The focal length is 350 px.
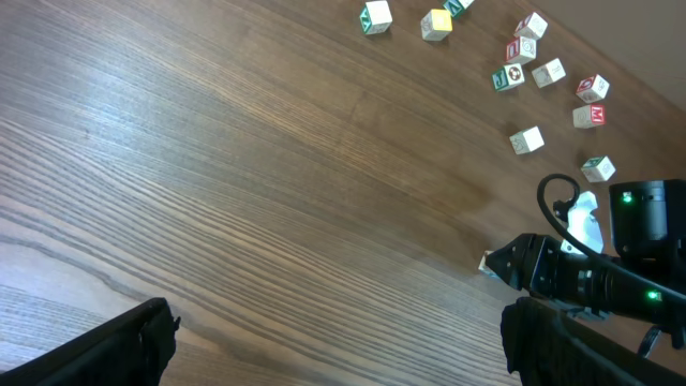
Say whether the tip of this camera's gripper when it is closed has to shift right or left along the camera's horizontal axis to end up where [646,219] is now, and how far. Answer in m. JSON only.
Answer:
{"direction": "right", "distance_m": 0.268}

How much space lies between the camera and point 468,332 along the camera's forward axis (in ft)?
1.598

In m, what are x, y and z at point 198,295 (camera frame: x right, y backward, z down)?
(-0.164, -0.394, 0.116)

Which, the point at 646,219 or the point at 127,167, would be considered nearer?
the point at 646,219

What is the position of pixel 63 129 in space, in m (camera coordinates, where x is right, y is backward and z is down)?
(-0.300, -0.369, -0.069)

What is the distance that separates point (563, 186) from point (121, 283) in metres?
0.633

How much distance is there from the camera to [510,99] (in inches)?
21.33

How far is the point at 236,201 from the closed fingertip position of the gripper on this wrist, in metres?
0.343

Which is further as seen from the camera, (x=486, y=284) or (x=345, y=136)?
(x=486, y=284)

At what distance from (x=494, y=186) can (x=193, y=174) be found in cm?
41.7

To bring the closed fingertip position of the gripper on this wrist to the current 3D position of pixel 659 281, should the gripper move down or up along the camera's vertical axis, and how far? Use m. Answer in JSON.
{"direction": "down", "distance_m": 0.041}

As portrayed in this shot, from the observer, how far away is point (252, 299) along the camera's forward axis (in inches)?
16.14

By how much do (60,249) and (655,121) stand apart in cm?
93.0

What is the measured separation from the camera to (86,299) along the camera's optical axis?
14.30 inches

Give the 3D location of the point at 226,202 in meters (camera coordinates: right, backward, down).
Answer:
(-0.138, -0.410, 0.010)

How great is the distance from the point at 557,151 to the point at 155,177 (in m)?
0.587

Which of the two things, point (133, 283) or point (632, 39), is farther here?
point (632, 39)

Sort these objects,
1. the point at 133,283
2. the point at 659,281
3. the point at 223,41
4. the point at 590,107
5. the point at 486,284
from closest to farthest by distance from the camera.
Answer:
1. the point at 659,281
2. the point at 133,283
3. the point at 223,41
4. the point at 486,284
5. the point at 590,107

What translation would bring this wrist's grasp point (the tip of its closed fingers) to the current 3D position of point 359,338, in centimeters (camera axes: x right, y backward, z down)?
(2.2, -34.7, 15.0)

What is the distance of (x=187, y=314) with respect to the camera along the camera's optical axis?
1.277 feet

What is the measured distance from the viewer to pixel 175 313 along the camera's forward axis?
15.19 inches

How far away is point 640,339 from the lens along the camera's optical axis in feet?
1.911

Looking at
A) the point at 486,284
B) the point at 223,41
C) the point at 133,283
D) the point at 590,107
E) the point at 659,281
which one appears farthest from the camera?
the point at 590,107

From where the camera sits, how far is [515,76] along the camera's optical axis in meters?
0.510

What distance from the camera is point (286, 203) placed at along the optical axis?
0.430m

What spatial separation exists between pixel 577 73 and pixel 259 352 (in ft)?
2.156
